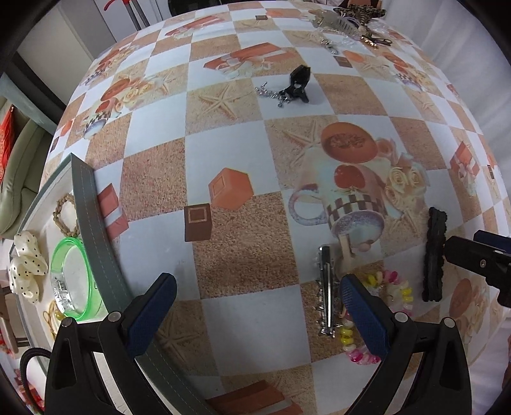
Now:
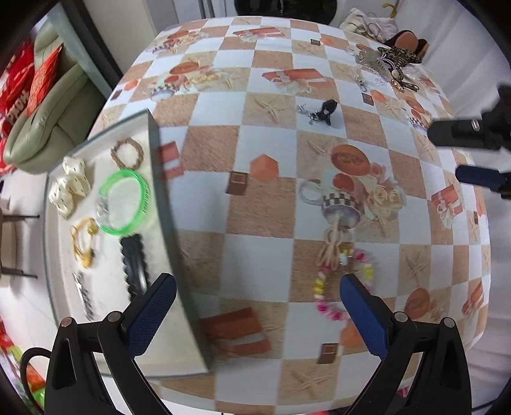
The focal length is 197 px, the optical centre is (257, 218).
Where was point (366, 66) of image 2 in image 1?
[327, 28]
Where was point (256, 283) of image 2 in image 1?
[262, 353]
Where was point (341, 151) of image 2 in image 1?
[333, 133]
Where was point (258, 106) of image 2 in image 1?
[204, 104]
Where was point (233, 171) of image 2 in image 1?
[189, 206]
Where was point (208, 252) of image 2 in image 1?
[187, 328]
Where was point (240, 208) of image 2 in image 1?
[210, 259]
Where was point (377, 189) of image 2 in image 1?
[393, 173]
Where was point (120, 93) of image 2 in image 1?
[58, 141]
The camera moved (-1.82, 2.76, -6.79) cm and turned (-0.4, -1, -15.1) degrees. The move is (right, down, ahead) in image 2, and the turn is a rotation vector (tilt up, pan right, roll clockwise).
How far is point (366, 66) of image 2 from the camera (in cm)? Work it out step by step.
In image 1: (327, 28)
Lens distortion: too large to triangulate
Depth ≈ 25.7 cm
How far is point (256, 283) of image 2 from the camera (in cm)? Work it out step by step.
In image 1: (262, 353)
Lens distortion: too large to triangulate
Depth ≈ 18.1 cm
